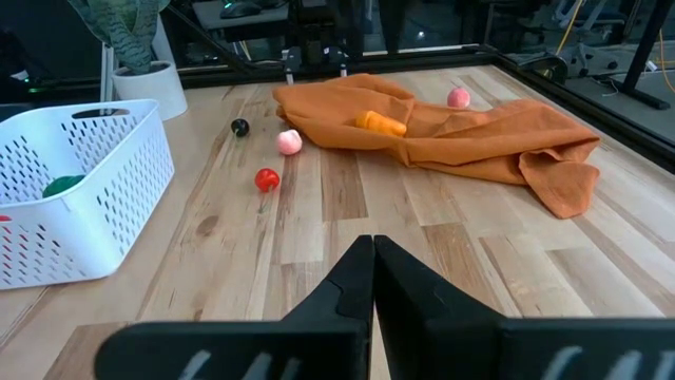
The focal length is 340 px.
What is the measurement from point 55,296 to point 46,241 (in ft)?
0.177

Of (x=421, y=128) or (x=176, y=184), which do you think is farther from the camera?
(x=421, y=128)

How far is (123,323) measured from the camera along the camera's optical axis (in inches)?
9.67

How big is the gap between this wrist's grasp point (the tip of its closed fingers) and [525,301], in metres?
0.189

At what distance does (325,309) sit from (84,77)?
909 mm

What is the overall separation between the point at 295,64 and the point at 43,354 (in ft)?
2.030

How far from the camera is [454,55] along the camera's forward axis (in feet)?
2.417

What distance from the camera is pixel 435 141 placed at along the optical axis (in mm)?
364

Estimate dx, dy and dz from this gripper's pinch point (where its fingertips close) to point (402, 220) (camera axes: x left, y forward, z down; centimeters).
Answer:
(-4.8, 21.0, 0.9)

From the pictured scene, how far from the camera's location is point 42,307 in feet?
0.851

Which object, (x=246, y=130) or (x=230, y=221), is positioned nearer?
(x=230, y=221)

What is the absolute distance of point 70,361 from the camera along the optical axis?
22.4cm

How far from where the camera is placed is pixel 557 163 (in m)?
0.340

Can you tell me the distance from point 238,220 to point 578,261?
0.966 feet

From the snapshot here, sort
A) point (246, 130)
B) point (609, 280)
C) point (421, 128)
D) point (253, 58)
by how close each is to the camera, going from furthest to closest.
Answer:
point (253, 58), point (246, 130), point (421, 128), point (609, 280)

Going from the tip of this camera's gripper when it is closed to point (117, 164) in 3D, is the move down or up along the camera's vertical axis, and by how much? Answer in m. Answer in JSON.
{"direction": "up", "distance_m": 0.040}

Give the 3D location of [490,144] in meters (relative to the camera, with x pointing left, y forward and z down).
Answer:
(-0.155, 0.351, -0.048)

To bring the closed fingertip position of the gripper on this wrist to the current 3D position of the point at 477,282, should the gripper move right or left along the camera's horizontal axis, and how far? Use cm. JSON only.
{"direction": "right", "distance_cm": 9.3}

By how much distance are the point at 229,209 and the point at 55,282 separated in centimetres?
15.0

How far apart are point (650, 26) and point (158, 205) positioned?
14.538 feet

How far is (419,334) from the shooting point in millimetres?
61

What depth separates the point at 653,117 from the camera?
287.7cm

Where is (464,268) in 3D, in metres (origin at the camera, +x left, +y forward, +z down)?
(-0.098, 0.268, 0.061)

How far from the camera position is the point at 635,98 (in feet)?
10.626

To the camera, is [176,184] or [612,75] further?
[612,75]

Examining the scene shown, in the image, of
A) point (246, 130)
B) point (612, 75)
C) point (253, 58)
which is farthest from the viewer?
point (612, 75)

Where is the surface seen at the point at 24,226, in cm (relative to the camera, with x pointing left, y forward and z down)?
(21.7, 23.4, 2.5)
